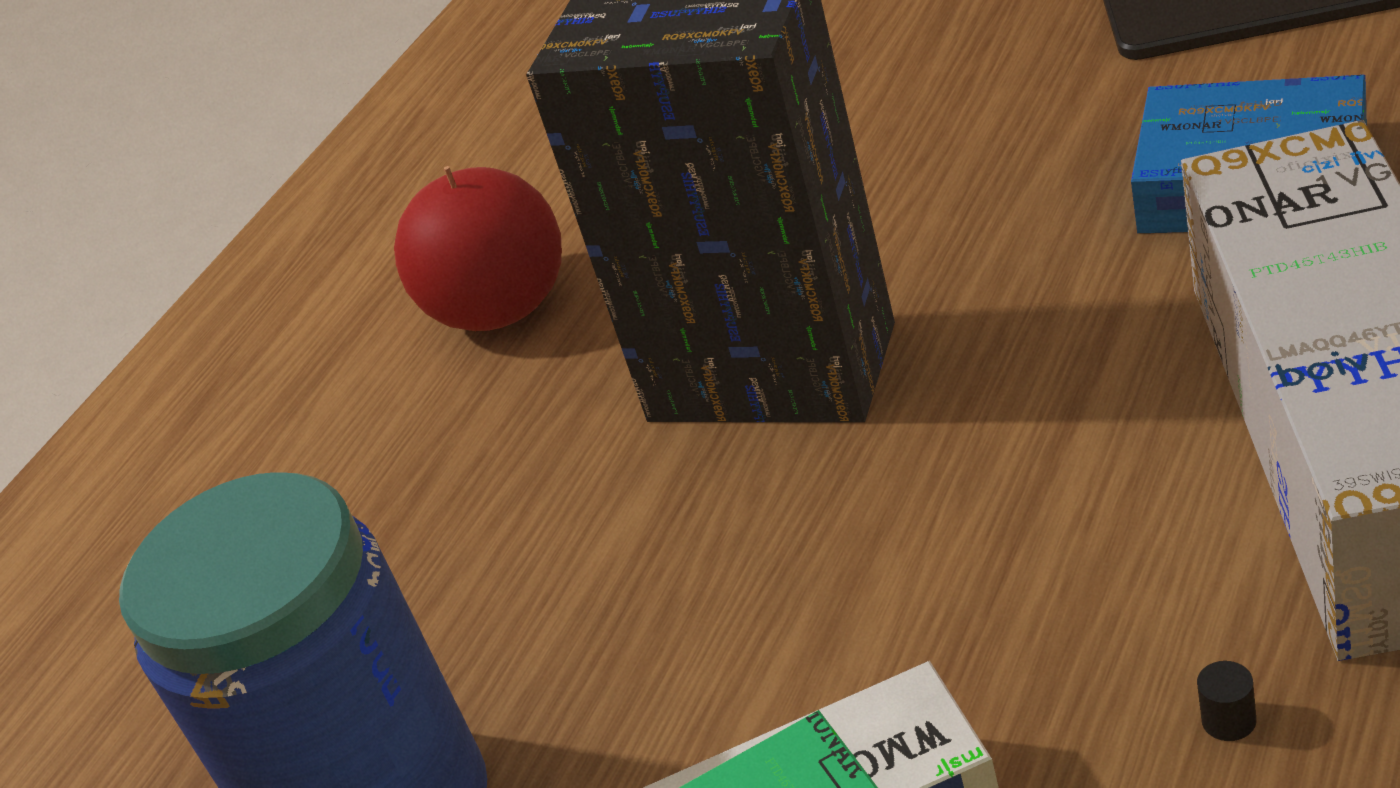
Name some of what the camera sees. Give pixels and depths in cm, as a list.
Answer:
- jar (291, 645): 56.3 cm

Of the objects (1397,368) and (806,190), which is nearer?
(1397,368)

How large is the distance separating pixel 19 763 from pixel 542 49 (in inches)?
13.21

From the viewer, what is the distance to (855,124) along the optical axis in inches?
36.40

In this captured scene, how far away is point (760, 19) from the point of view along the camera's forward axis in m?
0.67

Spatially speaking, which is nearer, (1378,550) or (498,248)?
(1378,550)

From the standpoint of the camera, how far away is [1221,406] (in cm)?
71.7

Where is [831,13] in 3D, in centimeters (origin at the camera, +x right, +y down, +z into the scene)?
(6.9, -20.1, 101.1)

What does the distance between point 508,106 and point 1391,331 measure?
1.730 feet

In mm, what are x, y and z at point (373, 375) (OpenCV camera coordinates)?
(-147, -8, 864)

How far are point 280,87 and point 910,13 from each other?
211.2 cm

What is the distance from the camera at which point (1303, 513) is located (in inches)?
24.48

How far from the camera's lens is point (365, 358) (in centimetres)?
87.6

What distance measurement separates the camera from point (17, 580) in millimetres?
815

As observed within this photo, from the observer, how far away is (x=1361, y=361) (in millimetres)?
623

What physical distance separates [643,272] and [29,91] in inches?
105.79

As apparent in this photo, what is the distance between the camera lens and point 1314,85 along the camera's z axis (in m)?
0.81

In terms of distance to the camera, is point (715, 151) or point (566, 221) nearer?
point (715, 151)
